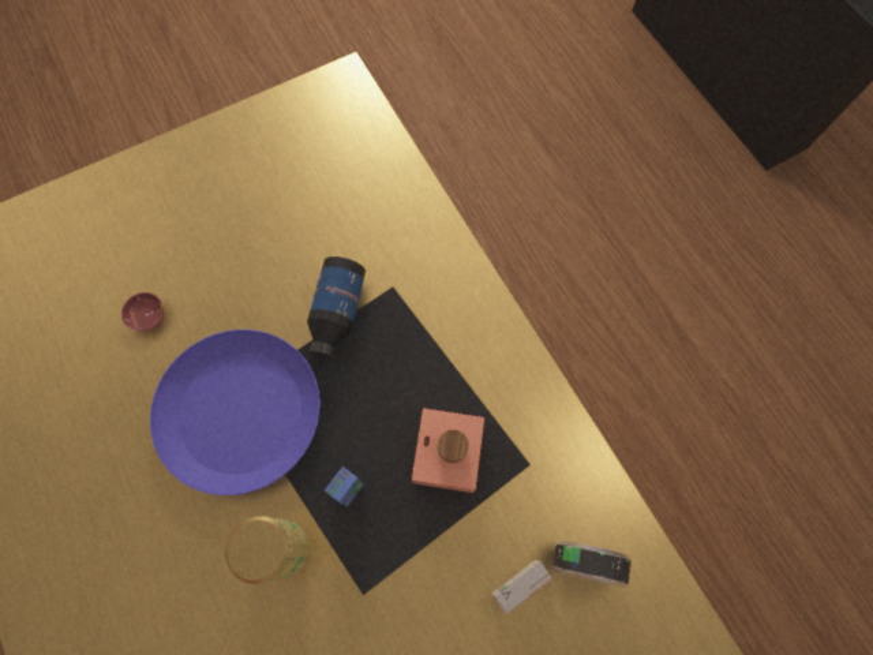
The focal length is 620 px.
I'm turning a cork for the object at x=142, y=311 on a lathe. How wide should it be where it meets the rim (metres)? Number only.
0.052
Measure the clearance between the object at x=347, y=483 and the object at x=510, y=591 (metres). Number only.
0.200
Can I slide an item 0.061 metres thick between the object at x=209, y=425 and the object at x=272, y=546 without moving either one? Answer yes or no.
No
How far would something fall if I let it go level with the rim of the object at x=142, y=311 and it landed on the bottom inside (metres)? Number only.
0.011
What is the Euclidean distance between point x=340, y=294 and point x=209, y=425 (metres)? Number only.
0.237
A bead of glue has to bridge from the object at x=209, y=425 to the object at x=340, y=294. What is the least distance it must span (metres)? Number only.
0.009
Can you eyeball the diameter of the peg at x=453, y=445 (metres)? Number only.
0.037
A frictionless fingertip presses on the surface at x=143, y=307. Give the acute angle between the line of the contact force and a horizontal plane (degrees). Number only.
88
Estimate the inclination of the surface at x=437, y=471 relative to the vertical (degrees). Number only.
90
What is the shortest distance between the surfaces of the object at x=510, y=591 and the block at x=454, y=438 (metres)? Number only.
0.107
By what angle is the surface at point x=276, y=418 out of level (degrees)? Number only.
0
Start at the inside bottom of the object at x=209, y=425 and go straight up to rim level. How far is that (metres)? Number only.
0.023
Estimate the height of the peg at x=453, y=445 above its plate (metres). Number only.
0.025
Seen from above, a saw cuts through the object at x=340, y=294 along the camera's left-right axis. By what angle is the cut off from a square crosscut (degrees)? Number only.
8
